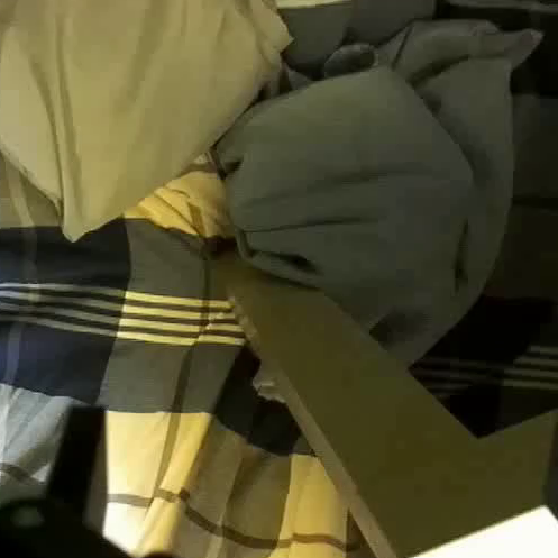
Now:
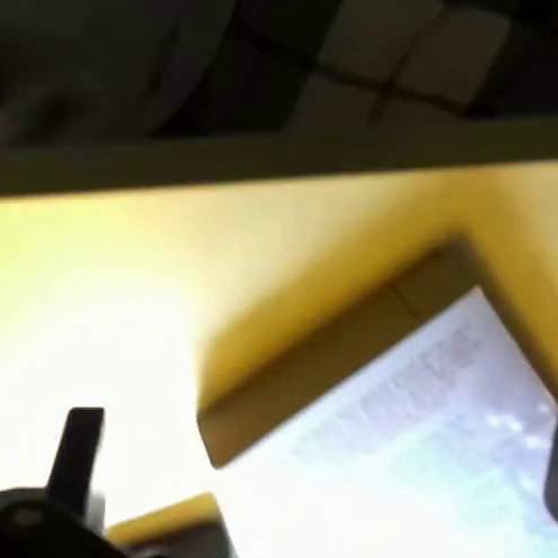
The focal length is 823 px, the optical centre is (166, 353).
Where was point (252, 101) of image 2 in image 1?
[526, 256]
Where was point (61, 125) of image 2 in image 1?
[394, 342]
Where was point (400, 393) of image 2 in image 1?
out of view
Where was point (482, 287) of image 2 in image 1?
out of view
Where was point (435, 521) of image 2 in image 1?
out of view
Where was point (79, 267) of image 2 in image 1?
out of view
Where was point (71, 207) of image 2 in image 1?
out of view
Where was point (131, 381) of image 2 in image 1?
out of view
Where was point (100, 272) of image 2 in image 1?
out of view
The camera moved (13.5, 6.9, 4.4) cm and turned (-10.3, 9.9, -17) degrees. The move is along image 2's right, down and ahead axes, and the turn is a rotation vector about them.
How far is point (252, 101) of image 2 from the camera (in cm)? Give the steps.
Same point in image 1: (526, 256)
Lens distortion: small
Without the rotation = (526, 256) rotated by (10.3, -9.9, 17) degrees = (409, 201)
Disparity in x = 409 - 252 = 157 px
Pixels from centre = 409 - 166 = 243 px
Depth = (focal length * move right - pixels from centre * move ahead) / disparity = (823 * 13.5 - 243 * 4.4) / 157 = (11110.5 - 1069.2) / 157 = 10041.3 / 157 = 64.0 cm
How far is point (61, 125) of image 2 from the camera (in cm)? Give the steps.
Same point in image 1: (394, 342)
Lens distortion: small
Without the rotation = (394, 342) rotated by (10.3, -9.9, 17) degrees = (265, 242)
Disparity in x = 265 - 61 = 204 px
Pixels from centre = 265 - 166 = 99 px
Depth = (focal length * move right - pixels from centre * move ahead) / disparity = (823 * 13.5 - 99 * 4.4) / 204 = (11110.5 - 435.6) / 204 = 10674.9 / 204 = 52.3 cm
